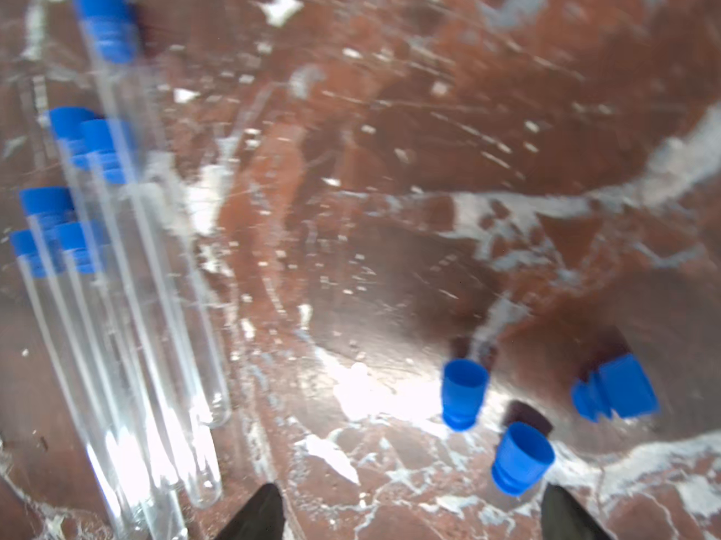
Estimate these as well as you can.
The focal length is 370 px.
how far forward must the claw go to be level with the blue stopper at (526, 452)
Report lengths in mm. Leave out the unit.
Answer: 22
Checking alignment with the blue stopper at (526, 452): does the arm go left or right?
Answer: right
